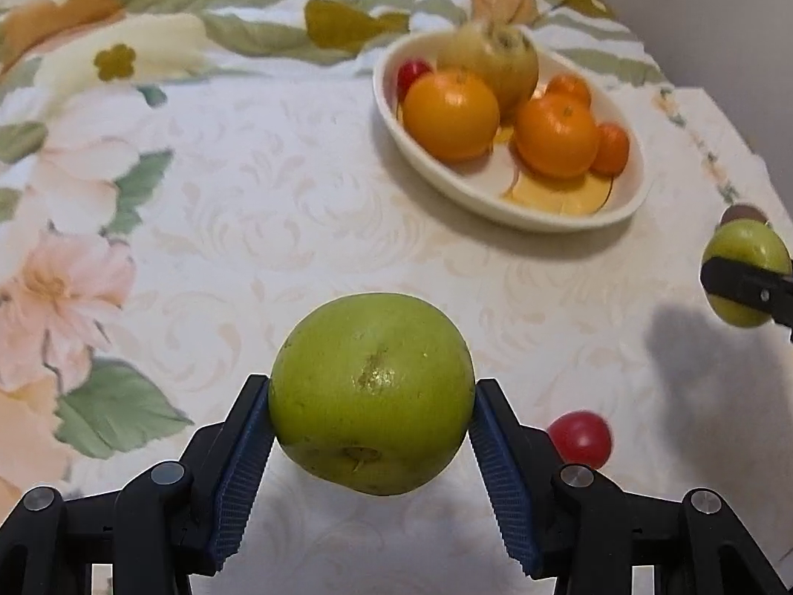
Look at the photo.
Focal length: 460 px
If the green apple seen at (370, 380) were picked up and set down at the bowl seen at (503, 172), which way would it have moved across the image: left or right? Right.
I'm trying to figure out the layout here. Is the green apple seen at (370, 380) on the left or the right of the red cherry tomato seen at (581, 437) in the photo? Left.
Looking at the gripper camera image, is the green apple seen at (370, 380) wider than 100 millimeters? No.
